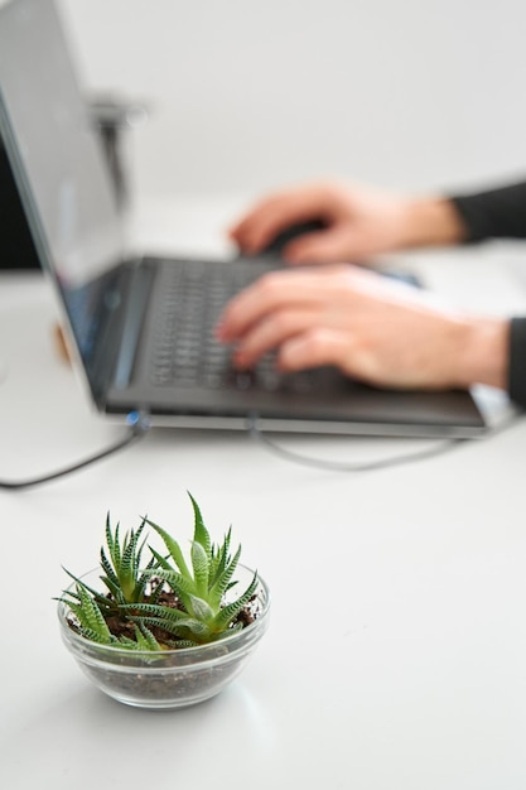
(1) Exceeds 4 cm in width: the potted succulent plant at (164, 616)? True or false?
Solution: true
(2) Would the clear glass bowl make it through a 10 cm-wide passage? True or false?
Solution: true
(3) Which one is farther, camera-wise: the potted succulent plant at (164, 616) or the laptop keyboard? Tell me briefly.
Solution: The farther one is the laptop keyboard.
